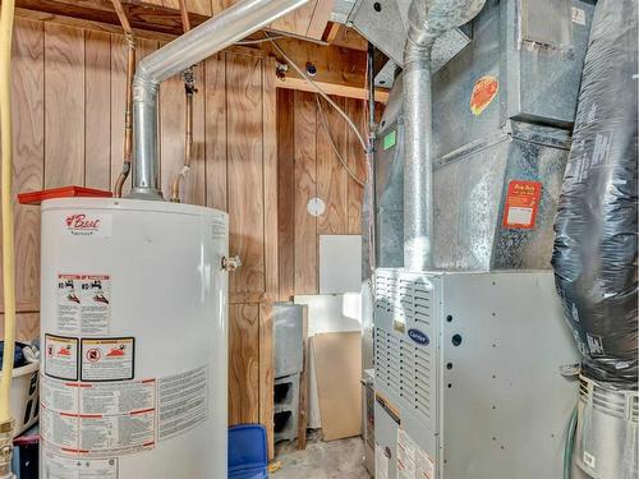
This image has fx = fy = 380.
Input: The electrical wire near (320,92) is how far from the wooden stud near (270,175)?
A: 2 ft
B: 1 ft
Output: A
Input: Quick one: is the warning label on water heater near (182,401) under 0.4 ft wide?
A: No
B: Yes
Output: A
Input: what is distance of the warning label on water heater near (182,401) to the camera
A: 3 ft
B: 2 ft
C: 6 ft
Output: A
